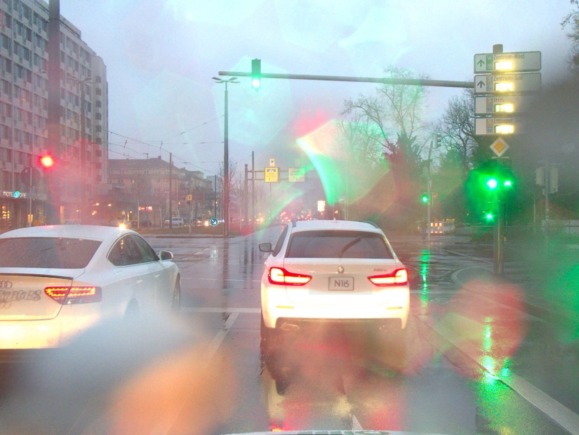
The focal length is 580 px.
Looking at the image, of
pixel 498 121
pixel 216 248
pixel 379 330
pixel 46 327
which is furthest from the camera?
pixel 216 248

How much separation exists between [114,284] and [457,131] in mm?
12891

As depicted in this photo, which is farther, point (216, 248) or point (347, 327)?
point (216, 248)

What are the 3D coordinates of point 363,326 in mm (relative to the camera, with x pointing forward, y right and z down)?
(6405, 812, 1137)

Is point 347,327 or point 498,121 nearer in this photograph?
point 347,327

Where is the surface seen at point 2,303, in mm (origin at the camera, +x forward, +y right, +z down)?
(5106, -2450, 697)

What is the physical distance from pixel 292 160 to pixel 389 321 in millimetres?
63229

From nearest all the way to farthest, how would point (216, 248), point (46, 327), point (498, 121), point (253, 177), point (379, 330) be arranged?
point (46, 327), point (379, 330), point (498, 121), point (216, 248), point (253, 177)

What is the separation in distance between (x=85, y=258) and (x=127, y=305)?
675 millimetres

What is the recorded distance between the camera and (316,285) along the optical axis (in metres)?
6.43

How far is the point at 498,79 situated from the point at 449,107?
4.88 ft

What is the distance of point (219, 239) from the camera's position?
4485cm

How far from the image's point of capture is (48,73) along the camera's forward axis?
18651 millimetres

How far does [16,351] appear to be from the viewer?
5.04 meters

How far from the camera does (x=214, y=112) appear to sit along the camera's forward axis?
6798cm

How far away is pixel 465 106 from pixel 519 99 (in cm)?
145

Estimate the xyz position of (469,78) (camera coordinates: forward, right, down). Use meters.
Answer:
(16.14, 5.05, -3.70)

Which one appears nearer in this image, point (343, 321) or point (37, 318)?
point (37, 318)

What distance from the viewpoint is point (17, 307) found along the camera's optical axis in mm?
5116

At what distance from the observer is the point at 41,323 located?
16.8ft

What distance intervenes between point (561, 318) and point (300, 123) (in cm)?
6102

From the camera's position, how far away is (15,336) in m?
5.05

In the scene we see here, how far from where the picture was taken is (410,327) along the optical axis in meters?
6.39
